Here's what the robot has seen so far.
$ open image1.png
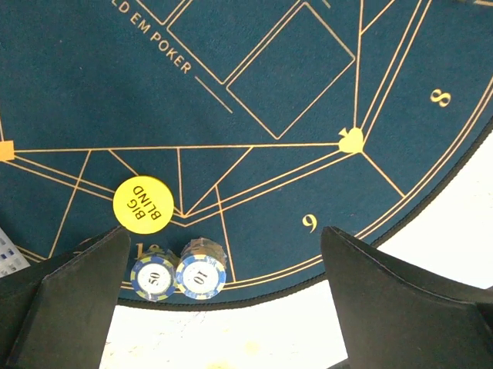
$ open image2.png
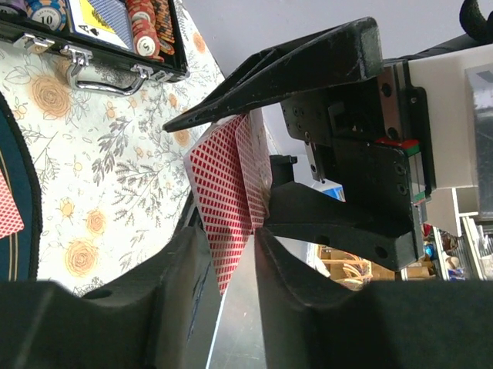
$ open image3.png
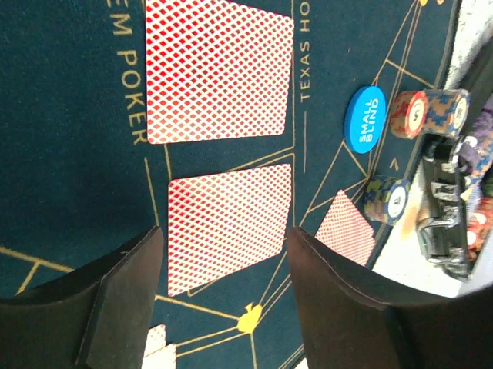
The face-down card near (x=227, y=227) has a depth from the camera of 18.6 centimeters.
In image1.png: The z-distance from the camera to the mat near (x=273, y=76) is 26.6 centimeters.
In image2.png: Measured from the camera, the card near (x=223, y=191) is 15.3 centimeters away.
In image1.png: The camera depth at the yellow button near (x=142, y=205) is 27.4 centimeters.
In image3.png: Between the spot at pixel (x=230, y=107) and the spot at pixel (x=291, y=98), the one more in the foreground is the spot at pixel (x=230, y=107).
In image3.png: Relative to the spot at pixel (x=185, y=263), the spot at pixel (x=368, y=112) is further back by 7.9 centimeters.
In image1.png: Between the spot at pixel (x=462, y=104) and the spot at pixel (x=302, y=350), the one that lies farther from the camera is the spot at pixel (x=302, y=350).
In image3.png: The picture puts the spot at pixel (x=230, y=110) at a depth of 16.7 centimeters.
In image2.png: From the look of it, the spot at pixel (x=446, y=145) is 14.1 centimeters from the camera.
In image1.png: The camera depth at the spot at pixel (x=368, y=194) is 29.4 centimeters.
